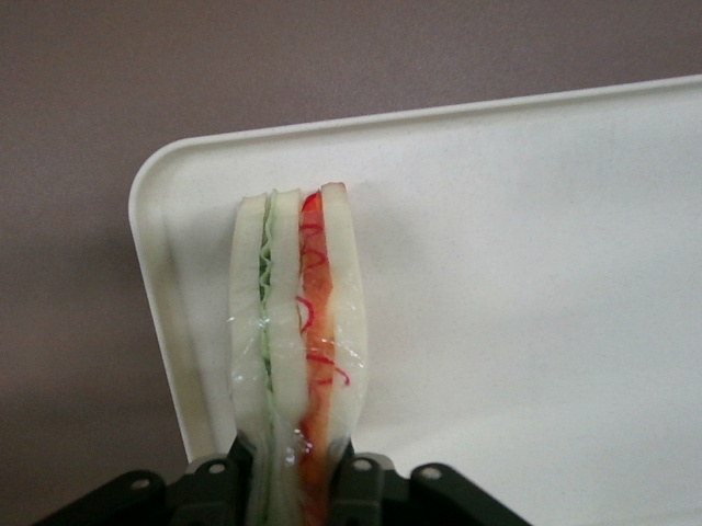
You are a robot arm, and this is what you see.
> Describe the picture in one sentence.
A black gripper holds a wrapped sandwich with green and red fillings over a white tray on a brownish surface.
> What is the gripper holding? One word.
Sandwich
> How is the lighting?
The lighting is soft and somewhat dim, with darker areas toward the left.
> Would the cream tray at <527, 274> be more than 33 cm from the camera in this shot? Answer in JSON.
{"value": false}
